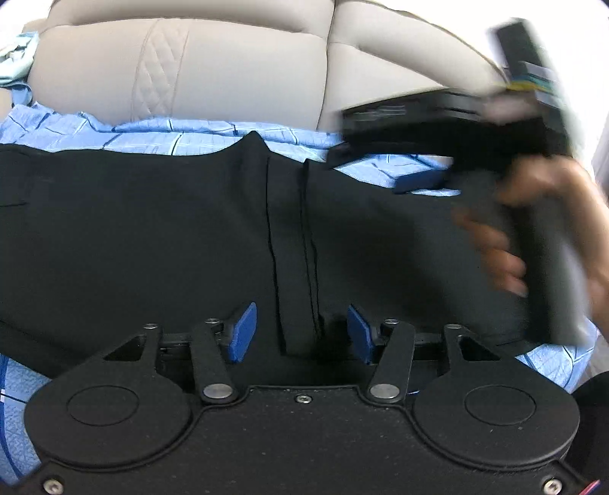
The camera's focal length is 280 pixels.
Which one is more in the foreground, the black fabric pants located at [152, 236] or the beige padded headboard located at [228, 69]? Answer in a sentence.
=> Pretty sure it's the black fabric pants.
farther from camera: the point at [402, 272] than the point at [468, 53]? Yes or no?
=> no
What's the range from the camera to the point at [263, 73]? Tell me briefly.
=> Around 48.9 centimetres.
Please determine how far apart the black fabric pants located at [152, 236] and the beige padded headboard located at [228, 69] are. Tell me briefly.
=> Close to 43.7 centimetres.
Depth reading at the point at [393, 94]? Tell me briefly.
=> Roughly 58.1 centimetres from the viewpoint.
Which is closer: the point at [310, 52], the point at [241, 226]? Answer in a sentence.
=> The closer one is the point at [241, 226].
